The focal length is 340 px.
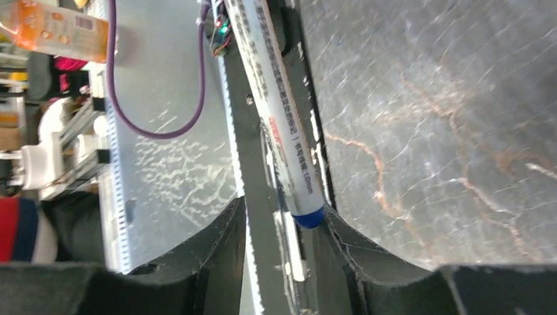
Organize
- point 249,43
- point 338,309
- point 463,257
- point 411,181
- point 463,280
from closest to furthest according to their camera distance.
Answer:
point 463,280, point 338,309, point 249,43, point 463,257, point 411,181

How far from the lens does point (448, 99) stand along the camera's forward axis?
0.239m

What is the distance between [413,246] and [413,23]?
0.553 feet

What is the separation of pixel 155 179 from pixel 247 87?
25.3 cm

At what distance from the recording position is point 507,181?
0.213 meters

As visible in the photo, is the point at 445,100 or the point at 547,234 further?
the point at 445,100

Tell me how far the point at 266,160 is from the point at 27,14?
1.521ft

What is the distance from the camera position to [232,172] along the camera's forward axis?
15.89 inches

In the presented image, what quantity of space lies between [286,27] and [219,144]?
16.0 cm

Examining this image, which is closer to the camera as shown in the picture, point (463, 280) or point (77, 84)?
point (463, 280)

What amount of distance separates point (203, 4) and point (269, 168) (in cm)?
24.3

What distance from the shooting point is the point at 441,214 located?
24.1 cm

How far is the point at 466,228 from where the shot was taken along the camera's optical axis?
0.230 meters

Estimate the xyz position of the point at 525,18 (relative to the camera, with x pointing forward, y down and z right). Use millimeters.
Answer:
(208, -86, 152)

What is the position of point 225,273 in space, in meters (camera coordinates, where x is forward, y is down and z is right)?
(0.089, 0.031, -0.014)

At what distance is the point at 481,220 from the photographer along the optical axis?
22.3 cm

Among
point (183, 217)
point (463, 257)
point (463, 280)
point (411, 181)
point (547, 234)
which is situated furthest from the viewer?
point (183, 217)

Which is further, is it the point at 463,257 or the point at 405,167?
the point at 405,167

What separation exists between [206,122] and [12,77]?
3652 mm

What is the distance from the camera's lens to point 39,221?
2.835 ft

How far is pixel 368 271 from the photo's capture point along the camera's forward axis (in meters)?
0.071

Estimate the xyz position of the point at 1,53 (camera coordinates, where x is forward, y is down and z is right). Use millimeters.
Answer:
(3361, -1014, -2707)

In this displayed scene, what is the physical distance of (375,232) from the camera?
277 millimetres
